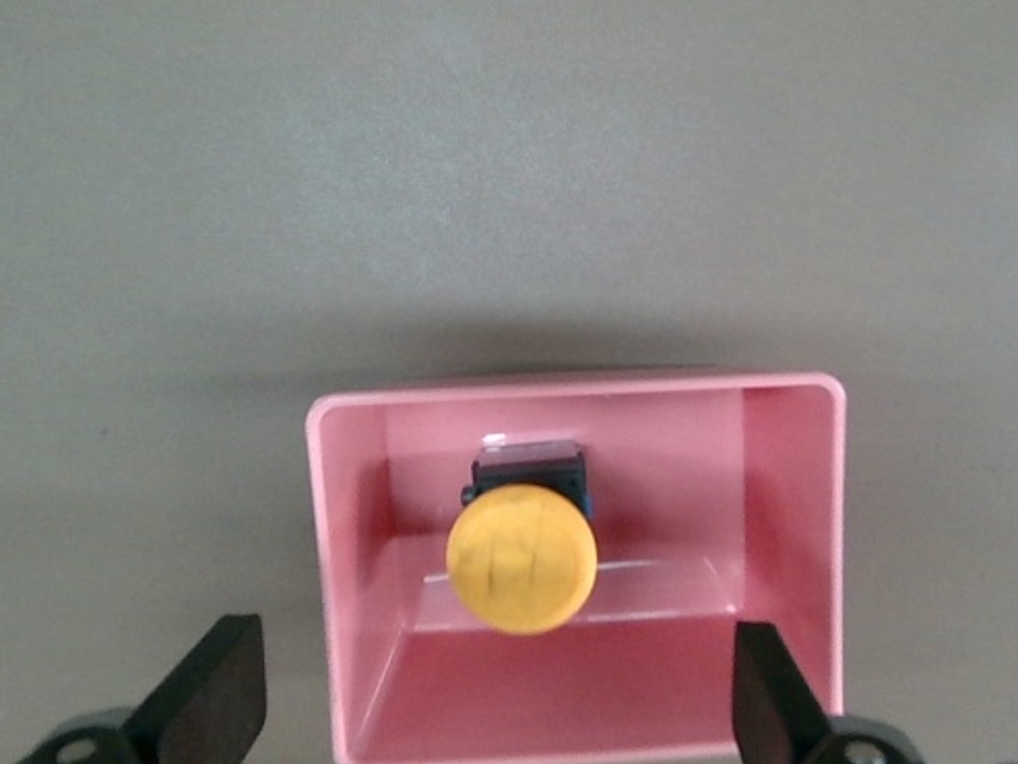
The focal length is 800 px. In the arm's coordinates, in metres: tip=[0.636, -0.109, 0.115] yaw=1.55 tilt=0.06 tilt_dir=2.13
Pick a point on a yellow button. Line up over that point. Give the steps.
Yellow button: pixel (523, 558)
Spot straight below the gripper: (506, 572)
Error right in the picture: about 0.004 m
Error up in the picture: about 0.004 m
Picture right, in the arm's axes = (cos(yaw), sin(yaw)) = (cos(1.55), sin(1.55)) = (0.021, 1.000)
Picture up, in the arm's axes = (-sin(yaw), cos(yaw)) = (-1.000, 0.021)
Move = error right * picture right + error up * picture up = 0.004 * (0.021, 1.000) + 0.004 * (-1.000, 0.021) = (-0.004, 0.004) m
New position = tip + move = (0.636, -0.109) + (-0.004, 0.004) = (0.632, -0.105) m
Length of the move = sqrt((-0.004)^2 + 0.004^2) = 0.006 m
Lined up already (within 0.02 m)? 0.006 < 0.02, so yes
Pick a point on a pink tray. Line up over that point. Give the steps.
Pink tray: pixel (715, 469)
Spot straight below the gripper: (506, 572)
Error right in the picture: about 0.074 m
Error up in the picture: about 0.006 m
Picture right, in the arm's axes = (cos(yaw), sin(yaw)) = (cos(1.55), sin(1.55)) = (0.021, 1.000)
Picture up, in the arm's axes = (-sin(yaw), cos(yaw)) = (-1.000, 0.021)
Move = error right * picture right + error up * picture up = 0.074 * (0.021, 1.000) + 0.006 * (-1.000, 0.021) = (-0.004, 0.074) m
New position = tip + move = (0.636, -0.109) + (-0.004, 0.074) = (0.632, -0.035) m
Length of the move = sqrt((-0.004)^2 + 0.074^2) = 0.074 m
Lined up already (within 0.02 m)? 0.074 >= 0.02, so no
